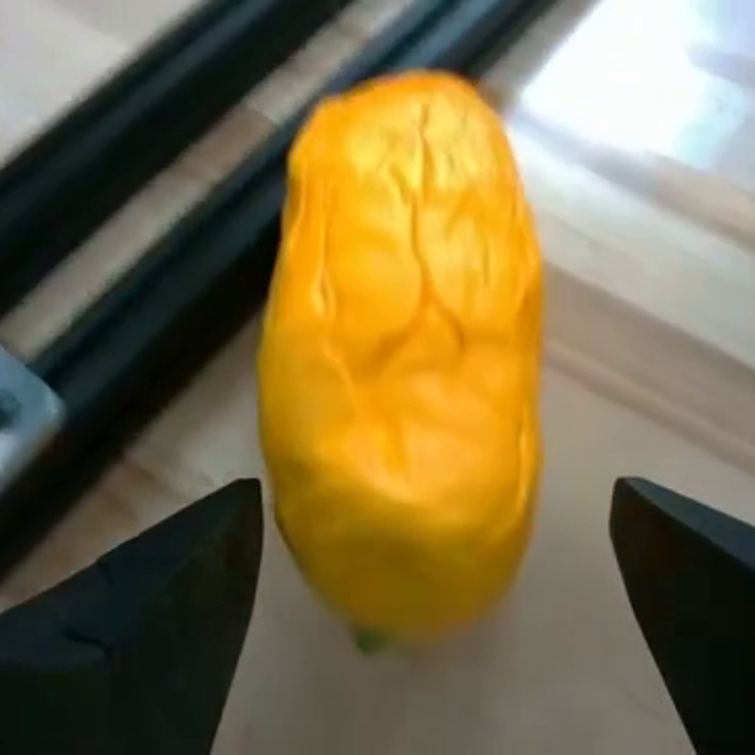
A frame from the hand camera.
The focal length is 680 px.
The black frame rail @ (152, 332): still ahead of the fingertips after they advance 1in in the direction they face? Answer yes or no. yes
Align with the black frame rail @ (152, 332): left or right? I'd say left.
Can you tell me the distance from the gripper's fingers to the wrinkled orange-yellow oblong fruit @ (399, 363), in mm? My estimate: 26mm.
